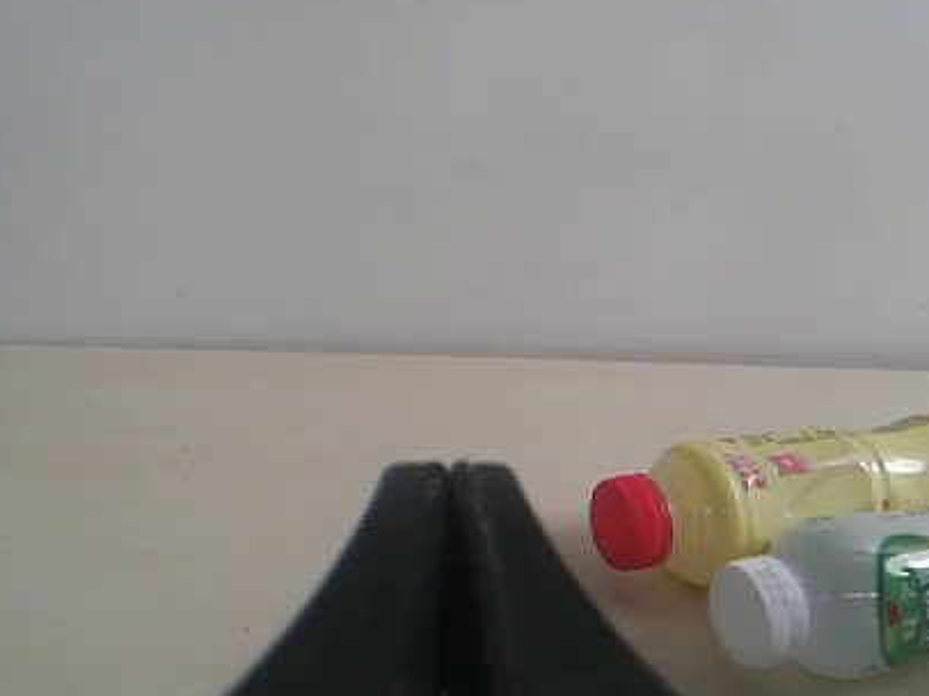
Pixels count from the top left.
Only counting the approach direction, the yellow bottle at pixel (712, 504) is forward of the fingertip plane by 31.8 centimetres.
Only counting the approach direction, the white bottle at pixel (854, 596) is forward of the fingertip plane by 26.0 centimetres.
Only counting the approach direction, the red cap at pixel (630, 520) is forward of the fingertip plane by 31.7 centimetres.
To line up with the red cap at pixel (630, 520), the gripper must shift right.
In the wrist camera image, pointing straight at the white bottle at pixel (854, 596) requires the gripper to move down.
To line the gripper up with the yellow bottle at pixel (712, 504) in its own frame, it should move 11.4 centimetres to the right and 20.4 centimetres down.
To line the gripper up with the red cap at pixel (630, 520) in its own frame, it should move 7.8 centimetres to the right and 21.2 centimetres down.
